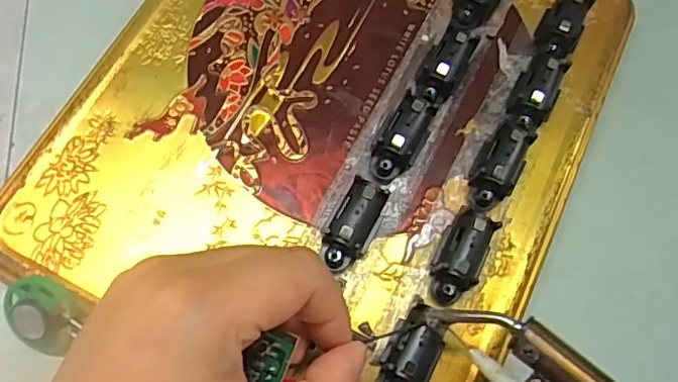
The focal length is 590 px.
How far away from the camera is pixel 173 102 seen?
23.4 cm

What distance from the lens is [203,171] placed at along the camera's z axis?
225mm

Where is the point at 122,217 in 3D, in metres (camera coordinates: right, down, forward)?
(-0.081, 0.010, 0.219)

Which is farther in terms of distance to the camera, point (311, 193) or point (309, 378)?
point (311, 193)

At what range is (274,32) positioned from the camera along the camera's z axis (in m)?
0.246

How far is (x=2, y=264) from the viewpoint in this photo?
0.210m

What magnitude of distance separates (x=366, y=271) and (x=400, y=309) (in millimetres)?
18

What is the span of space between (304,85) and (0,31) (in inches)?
5.33

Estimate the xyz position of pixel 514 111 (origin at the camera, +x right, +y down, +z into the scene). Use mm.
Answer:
(71, -32, 237)

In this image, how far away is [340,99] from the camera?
23.8 cm

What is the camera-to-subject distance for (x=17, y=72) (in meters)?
0.249

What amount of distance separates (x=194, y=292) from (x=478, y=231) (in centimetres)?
10.9

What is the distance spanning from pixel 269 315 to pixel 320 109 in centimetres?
10.6

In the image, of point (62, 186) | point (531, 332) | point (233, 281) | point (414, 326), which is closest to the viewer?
point (233, 281)

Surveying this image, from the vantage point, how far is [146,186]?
22.2 cm

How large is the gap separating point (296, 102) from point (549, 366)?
13.4cm

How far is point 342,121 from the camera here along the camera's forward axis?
0.235m

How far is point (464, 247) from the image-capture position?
8.27 inches

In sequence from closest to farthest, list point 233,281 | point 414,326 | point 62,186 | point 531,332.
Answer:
point 233,281, point 531,332, point 414,326, point 62,186

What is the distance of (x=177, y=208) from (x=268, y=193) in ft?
0.114

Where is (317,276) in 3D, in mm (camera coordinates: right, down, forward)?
(-6, 24, 165)

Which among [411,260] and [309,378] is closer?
[309,378]

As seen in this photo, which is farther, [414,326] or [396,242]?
[396,242]
